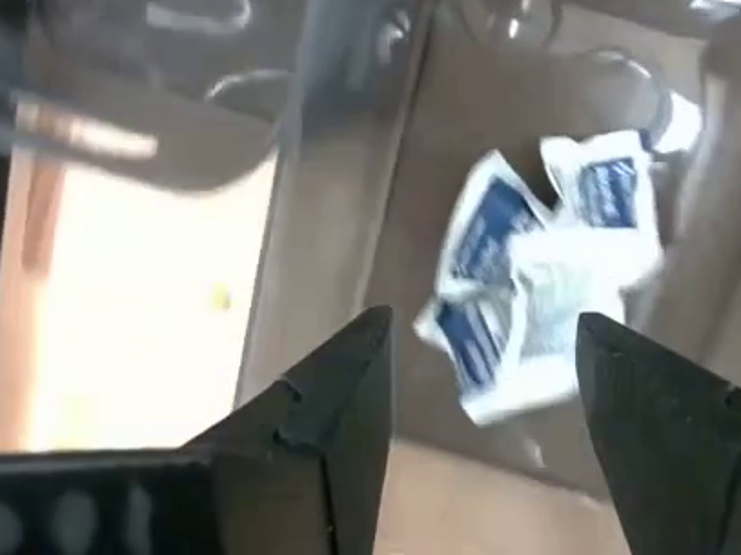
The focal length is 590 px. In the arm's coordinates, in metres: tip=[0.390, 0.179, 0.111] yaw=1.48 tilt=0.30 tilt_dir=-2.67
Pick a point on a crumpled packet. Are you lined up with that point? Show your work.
Crumpled packet: pixel (532, 272)
Where the gripper would land: (512, 267)
Error right in the picture ~ 0.006 m
Error up in the picture ~ -0.001 m
Picture right, in the arm's axes = (cos(yaw), sin(yaw)) = (cos(1.48), sin(1.48)) = (0.091, 0.996)
Picture up, in the arm's axes = (-sin(yaw), cos(yaw)) = (-0.996, 0.091)
Move = error right * picture right + error up * picture up = 0.006 * (0.091, 0.996) + (-0.001) * (-0.996, 0.091) = (0.002, 0.006) m
New position = tip + move = (0.390, 0.179) + (0.002, 0.006) = (0.392, 0.185) m
Length of the move = sqrt(0.002**2 + 0.006**2) = 0.006 m
Lined up (within 0.02 m)? 0.006 < 0.02, so yes
